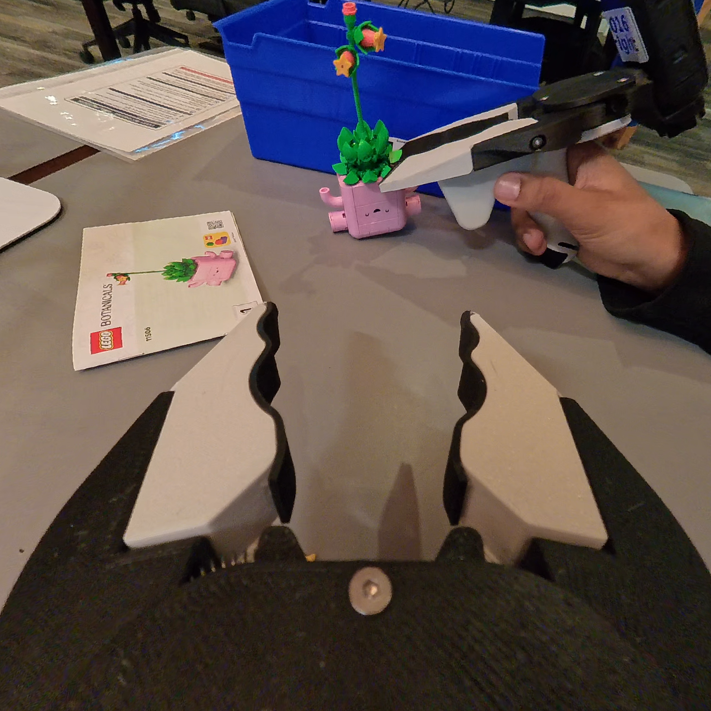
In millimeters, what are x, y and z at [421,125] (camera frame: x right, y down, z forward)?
(56, -192, 292)

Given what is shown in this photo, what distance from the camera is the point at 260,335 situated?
4.55 inches

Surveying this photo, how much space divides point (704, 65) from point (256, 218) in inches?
11.83

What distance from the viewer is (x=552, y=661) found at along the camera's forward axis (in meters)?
0.04

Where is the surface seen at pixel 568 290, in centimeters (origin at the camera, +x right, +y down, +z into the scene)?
(17.0, -5.2, 27.6)

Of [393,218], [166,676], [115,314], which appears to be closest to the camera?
[166,676]

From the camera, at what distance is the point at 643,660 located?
43mm

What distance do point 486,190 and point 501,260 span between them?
75 millimetres

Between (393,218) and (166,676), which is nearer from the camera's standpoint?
(166,676)

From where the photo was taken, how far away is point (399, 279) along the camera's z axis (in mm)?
270

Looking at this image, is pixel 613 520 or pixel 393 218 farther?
pixel 393 218

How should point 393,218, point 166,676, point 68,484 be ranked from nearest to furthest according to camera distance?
point 166,676 → point 68,484 → point 393,218

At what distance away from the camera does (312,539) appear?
0.16 meters

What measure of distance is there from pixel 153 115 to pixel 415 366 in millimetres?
411

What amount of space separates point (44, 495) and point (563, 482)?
0.663 ft

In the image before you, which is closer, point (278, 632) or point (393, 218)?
point (278, 632)

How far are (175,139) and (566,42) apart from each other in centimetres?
188.1

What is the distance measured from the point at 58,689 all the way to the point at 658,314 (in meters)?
0.33

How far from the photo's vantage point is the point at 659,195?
14.70 inches

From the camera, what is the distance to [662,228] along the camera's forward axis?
224 mm

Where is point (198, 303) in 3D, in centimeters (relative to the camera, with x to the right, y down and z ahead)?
(-9.8, -3.3, 23.2)

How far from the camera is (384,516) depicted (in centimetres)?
16.9

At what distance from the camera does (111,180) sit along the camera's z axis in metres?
0.32
